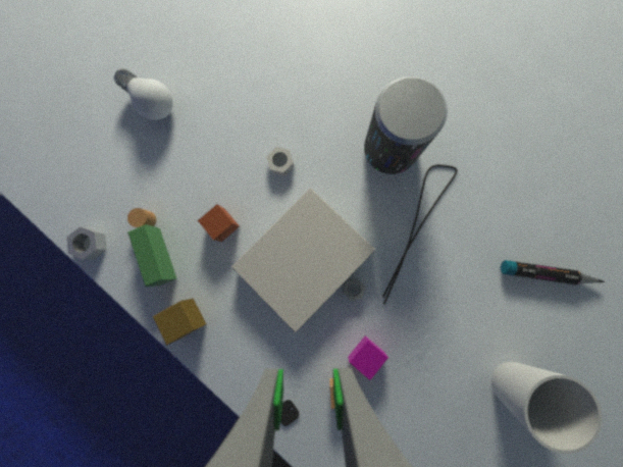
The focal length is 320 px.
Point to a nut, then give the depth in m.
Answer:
[277, 154], 0.433 m

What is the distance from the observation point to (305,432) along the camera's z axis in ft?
1.314

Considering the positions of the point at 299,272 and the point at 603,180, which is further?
the point at 603,180

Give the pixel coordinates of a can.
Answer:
(404, 123)

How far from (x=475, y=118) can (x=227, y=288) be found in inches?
15.96

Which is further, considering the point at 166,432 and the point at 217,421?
the point at 217,421

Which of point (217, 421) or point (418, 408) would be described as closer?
point (418, 408)

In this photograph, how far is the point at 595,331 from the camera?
397 mm

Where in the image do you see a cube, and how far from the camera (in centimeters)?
(178, 320), 38.5 centimeters

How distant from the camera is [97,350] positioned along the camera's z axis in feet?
2.587

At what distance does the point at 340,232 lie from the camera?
39.4 centimetres

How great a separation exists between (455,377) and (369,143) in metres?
0.311

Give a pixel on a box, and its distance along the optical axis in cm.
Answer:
(303,259), 39.3 cm

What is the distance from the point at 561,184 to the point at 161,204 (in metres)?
0.537

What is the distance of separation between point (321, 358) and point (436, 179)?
280mm

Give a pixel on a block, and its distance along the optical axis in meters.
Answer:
(367, 358), 0.380 meters

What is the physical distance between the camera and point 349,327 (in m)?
0.412

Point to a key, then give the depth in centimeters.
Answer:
(289, 413), 40.1 centimeters

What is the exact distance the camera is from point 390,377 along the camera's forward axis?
0.403 meters

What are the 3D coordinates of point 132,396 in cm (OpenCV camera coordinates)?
(-41.9, 38.0, 74.2)

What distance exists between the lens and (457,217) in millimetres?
421

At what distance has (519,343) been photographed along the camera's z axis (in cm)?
40.0

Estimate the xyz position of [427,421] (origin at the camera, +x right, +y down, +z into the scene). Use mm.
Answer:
(145, 234, 395)
